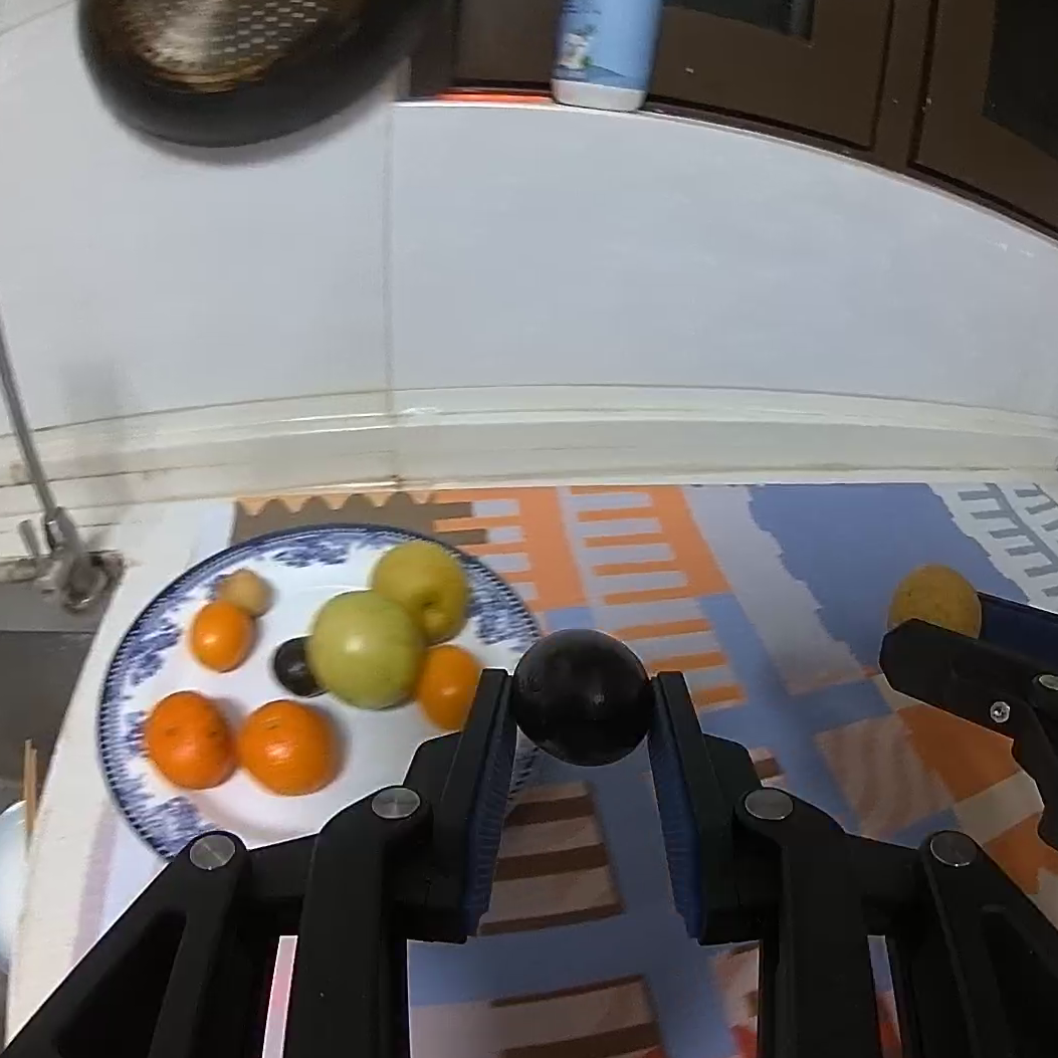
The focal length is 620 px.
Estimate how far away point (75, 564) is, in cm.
29.1
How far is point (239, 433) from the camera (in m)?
0.36
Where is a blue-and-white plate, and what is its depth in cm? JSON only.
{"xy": [311, 563], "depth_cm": 32.3}
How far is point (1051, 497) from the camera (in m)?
0.52
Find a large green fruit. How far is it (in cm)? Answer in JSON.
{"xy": [367, 645], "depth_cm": 23.0}
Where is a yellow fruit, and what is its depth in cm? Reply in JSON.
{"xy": [936, 595], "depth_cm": 14.1}
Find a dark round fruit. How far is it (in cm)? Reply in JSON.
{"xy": [579, 694], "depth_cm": 10.8}
